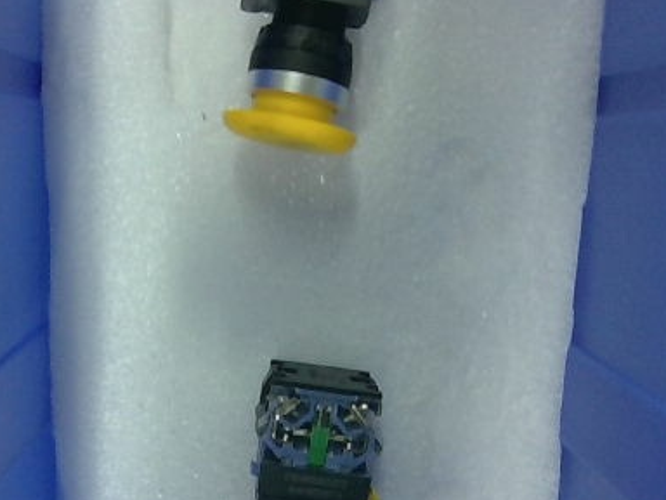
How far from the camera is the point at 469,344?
270 millimetres

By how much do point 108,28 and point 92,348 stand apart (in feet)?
0.341

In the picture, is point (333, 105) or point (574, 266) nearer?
point (333, 105)

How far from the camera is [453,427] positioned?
10.75 inches

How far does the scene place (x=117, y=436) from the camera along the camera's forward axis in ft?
0.876

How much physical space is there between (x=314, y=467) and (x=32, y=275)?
0.362ft

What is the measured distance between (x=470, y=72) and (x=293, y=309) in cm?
9.5

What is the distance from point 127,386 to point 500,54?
16.2 centimetres

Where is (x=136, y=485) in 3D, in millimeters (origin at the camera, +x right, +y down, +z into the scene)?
(-67, 80, 269)

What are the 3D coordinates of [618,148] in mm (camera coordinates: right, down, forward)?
(85, -30, 252)

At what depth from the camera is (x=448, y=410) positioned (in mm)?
272

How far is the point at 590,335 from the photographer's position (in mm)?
263

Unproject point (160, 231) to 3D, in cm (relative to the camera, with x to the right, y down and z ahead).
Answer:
(-5.6, -0.6, 26.0)

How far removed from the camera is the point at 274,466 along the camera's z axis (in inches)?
10.02

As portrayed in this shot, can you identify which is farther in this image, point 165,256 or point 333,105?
point 165,256

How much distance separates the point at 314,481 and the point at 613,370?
3.80 inches

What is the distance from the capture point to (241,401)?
268mm

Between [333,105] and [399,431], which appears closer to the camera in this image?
[333,105]

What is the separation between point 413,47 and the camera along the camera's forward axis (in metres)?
0.262

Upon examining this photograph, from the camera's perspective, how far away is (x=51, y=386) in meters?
0.271

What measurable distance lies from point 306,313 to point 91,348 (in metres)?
0.073
